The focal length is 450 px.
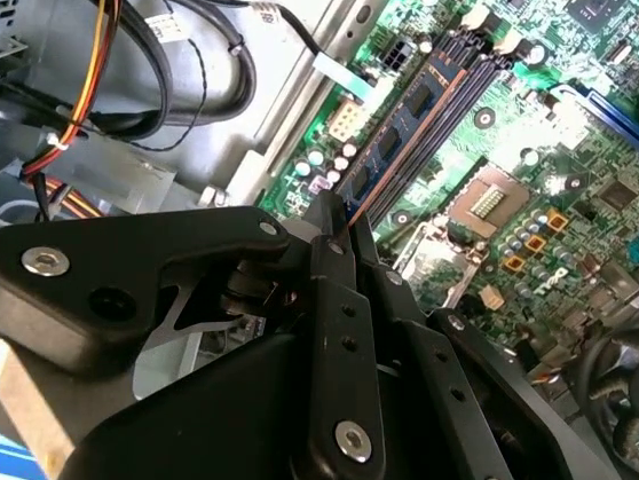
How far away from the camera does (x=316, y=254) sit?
115 mm

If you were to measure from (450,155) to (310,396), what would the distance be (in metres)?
0.222

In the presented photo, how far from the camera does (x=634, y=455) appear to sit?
9.48 inches

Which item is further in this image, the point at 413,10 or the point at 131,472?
the point at 413,10

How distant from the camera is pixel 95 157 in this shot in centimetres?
21.0

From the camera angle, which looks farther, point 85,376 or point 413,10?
point 413,10

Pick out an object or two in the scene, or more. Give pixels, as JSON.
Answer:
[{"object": "ram", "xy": [405, 115]}]

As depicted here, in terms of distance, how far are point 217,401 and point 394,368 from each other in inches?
1.62

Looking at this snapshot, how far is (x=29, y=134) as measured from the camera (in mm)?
209

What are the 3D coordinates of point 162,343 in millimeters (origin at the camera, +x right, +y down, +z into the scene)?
(-33, 22, 95)

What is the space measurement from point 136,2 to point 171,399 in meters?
0.220

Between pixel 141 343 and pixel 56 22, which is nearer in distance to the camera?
pixel 141 343

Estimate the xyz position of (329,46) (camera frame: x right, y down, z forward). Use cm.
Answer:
(0.5, -10.2, 23.7)

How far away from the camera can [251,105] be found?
0.257m

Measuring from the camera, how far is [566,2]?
21.8 cm

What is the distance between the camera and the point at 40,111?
0.206 meters

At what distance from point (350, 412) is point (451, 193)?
0.228 metres

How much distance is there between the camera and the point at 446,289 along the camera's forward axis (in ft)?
1.034
